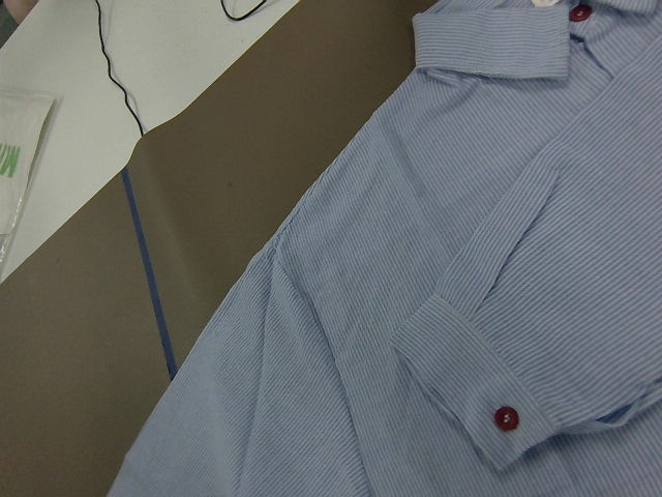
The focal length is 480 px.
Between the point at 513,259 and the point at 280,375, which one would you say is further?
the point at 280,375

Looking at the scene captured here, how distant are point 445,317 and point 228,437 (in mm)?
199

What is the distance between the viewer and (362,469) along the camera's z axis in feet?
1.03

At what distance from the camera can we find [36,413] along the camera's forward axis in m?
0.51

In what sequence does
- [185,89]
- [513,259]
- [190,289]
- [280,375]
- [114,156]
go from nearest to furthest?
[513,259] → [280,375] → [190,289] → [185,89] → [114,156]

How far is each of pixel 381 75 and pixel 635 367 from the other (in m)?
0.26

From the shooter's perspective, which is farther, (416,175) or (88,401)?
(88,401)

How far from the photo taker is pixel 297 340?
0.36m

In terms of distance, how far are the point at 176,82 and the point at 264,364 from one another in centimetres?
48.4

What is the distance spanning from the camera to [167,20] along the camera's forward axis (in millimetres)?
730

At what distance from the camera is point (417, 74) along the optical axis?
35.6cm

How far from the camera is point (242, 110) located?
448 millimetres

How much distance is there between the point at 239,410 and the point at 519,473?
0.21 meters

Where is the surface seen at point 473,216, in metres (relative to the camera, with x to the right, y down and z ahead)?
(0.092, -0.020, 0.312)

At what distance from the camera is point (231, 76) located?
46.6 centimetres

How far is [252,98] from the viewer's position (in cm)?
44.4

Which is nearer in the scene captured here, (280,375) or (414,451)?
(414,451)

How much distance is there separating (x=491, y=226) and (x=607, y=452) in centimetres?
13.8

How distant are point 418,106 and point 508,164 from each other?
83mm

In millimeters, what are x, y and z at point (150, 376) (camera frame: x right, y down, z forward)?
(-166, 118, 436)

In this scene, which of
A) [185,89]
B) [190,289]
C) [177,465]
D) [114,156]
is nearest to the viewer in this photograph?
[177,465]

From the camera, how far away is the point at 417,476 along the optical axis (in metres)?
0.29

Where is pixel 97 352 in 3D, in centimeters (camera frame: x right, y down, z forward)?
(-23.7, 10.7, 48.2)
